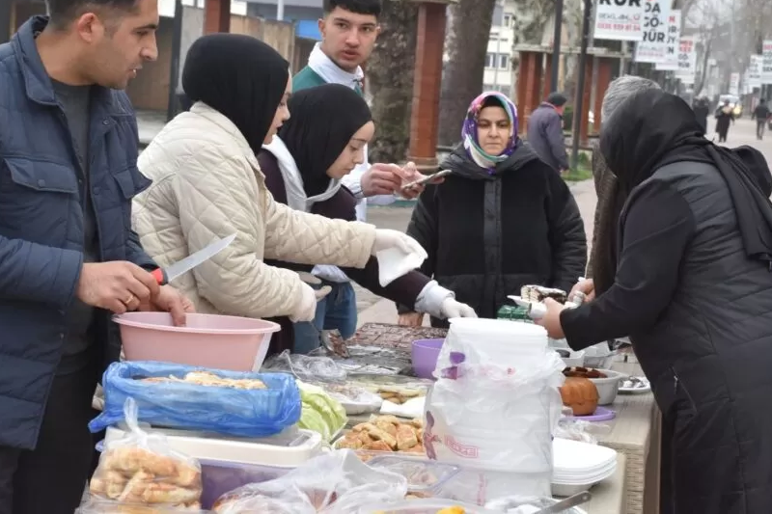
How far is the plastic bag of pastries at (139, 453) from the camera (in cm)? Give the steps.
Endpoints: (80, 508), (200, 508)
Real size ≈ 22.5 cm
Size in pixels = 200 − 80 = 120 px
Focal length ≈ 1220 px
Depth = focal length × real size / size in pixels = 1220 × 22.5 / 120 = 228.8 cm
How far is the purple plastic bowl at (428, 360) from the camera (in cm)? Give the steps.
Endpoints: (427, 338), (427, 379)
Real size ≈ 13.5 cm
Size in pixels = 379 − 338 = 41 px
Depth = focal length × real size / size in pixels = 1220 × 13.5 / 41 = 401.7 cm
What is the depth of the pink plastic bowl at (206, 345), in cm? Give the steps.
Endpoints: (114, 315), (279, 330)
Real size ≈ 36.9 cm
Size in pixels = √((279 − 114)² + (330 − 315)²) = 166 px
Depth = focal length × real size / size in pixels = 1220 × 36.9 / 166 = 271.2 cm
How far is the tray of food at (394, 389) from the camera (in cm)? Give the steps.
Endpoints: (350, 380), (429, 381)
Real size ≈ 24.6 cm
Size in pixels = √((429 − 350)² + (381 − 380)²) = 79 px
Depth = focal length × real size / size in pixels = 1220 × 24.6 / 79 = 379.9 cm
